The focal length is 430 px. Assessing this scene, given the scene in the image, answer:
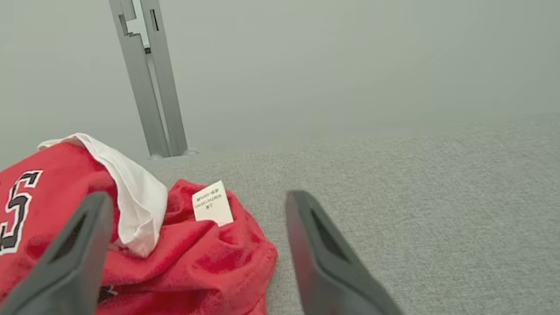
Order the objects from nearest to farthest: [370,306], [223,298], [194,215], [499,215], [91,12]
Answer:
[370,306] → [223,298] → [194,215] → [499,215] → [91,12]

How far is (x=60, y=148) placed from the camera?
0.258 meters

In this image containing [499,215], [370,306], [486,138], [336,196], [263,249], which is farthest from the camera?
[486,138]

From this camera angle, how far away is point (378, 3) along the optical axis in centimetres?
71.3

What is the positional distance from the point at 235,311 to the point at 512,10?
2.256 feet

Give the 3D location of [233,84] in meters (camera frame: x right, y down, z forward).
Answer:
(-0.079, -0.125, 0.752)

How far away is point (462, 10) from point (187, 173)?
51.9 centimetres

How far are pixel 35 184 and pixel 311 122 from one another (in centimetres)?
60.2

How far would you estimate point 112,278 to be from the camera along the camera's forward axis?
8.55 inches

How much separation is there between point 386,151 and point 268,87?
13.75 inches

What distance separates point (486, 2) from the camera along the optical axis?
2.380ft

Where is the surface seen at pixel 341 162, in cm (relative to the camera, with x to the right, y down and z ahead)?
(5.6, 0.6, 43.4)

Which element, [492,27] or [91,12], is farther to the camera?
[492,27]

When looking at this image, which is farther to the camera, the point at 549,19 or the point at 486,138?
the point at 549,19

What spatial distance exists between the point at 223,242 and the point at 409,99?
22.99 inches

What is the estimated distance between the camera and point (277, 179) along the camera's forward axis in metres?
0.410

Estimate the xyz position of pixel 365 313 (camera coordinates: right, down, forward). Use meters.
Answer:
(0.015, 0.027, 0.080)

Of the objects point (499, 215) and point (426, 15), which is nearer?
point (499, 215)

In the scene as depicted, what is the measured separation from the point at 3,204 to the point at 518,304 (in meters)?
0.295

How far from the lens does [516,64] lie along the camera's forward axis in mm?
771

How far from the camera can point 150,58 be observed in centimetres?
72.7

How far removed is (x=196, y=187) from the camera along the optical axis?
1.060ft

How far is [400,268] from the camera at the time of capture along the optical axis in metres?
0.295
